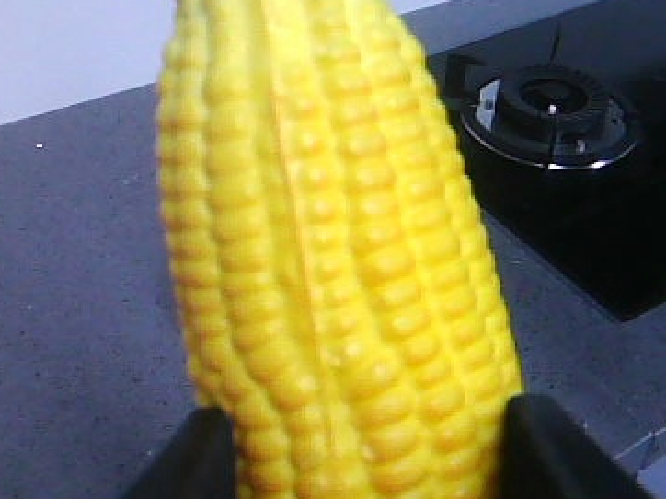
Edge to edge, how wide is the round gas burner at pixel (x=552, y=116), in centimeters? about 16 centimeters
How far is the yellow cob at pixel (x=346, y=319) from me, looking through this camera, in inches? about 4 inches
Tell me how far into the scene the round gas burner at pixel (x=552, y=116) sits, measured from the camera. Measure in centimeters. about 82 centimeters
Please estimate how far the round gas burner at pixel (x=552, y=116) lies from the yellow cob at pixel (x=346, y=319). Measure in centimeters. about 74 centimeters
